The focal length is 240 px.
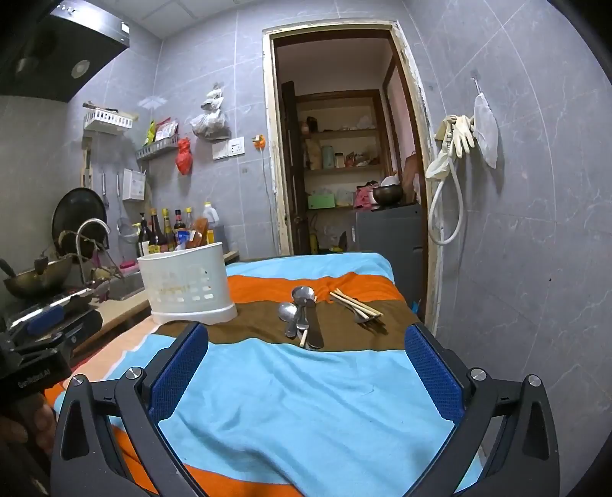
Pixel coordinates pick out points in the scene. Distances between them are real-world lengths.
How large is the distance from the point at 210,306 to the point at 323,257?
396 millimetres

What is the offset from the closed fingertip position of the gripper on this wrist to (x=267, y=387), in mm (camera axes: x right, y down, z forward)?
(-37, 95, 75)

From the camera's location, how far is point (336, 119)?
2.132 metres

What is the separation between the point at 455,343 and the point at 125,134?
2.033 meters

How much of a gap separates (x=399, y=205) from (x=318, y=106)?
4.982 feet

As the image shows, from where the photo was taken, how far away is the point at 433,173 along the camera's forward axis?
81.9cm

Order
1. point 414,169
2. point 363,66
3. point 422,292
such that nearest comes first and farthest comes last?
point 422,292 < point 414,169 < point 363,66

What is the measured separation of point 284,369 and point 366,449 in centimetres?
12.8

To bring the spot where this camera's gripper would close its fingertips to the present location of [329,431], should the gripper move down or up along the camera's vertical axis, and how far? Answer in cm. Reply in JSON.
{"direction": "down", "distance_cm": 10.2}

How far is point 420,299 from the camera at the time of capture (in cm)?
119.0

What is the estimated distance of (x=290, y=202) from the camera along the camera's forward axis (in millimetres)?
1140

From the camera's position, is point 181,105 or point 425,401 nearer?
point 425,401

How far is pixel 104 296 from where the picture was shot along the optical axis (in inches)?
19.48

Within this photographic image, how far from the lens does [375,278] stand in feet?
1.747

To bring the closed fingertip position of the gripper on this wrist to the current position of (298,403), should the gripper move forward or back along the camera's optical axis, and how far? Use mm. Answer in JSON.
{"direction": "forward", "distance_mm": 52}

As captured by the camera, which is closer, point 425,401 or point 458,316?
point 425,401

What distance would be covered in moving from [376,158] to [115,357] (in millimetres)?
2431

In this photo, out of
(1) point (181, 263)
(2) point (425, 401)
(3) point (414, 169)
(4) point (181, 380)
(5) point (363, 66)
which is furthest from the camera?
(5) point (363, 66)

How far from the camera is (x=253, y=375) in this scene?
224 millimetres

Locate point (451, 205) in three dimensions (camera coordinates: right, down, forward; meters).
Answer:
(0.680, -0.226, 0.907)

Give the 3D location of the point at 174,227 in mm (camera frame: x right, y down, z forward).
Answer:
(-655, -142, 1065)

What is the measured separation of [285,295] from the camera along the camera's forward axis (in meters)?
0.488

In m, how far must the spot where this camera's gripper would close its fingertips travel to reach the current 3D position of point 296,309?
0.256

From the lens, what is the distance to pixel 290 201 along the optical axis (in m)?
1.142

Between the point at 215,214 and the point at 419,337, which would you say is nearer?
the point at 419,337

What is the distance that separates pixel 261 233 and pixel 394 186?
3.102 ft

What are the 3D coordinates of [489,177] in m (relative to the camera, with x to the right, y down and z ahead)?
(0.669, -0.279, 0.613)
